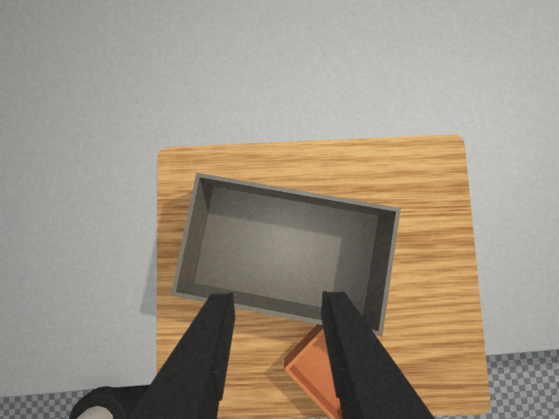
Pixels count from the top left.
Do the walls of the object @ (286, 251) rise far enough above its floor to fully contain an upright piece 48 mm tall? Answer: yes
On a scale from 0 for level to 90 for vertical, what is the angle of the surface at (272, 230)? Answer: 0 deg
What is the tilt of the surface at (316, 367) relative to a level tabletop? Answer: 0 deg
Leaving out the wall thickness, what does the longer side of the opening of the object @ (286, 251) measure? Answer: 270 mm
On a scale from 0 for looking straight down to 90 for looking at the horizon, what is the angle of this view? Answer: 6 deg
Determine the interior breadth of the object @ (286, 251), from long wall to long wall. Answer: 158 mm
